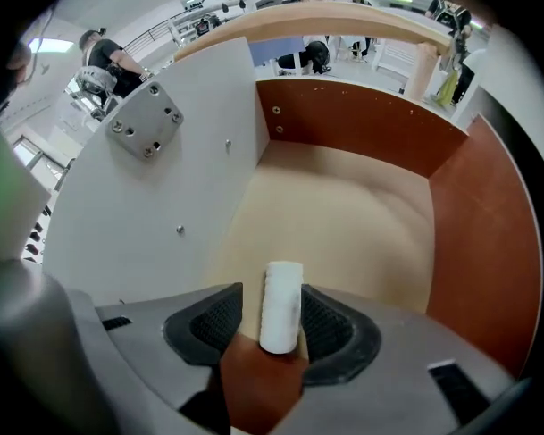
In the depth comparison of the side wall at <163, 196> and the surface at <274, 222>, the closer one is the side wall at <163, 196>.
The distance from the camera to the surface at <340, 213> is 0.15 m.
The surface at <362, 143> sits 0.16 m from the camera.
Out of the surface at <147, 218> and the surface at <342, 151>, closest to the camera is the surface at <147, 218>.
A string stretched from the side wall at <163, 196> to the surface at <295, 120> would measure 0.18 m.
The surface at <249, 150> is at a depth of 0.17 m.
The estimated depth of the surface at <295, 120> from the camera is 0.16 m.
